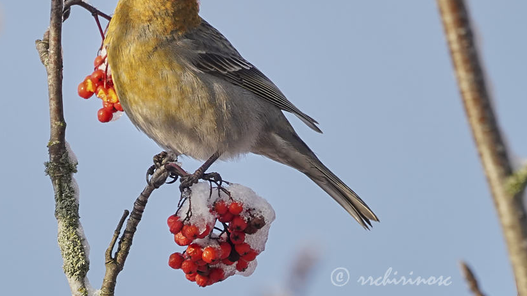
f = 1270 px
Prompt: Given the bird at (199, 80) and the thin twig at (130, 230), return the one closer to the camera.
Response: thin twig

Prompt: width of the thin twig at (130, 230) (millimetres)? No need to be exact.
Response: 8

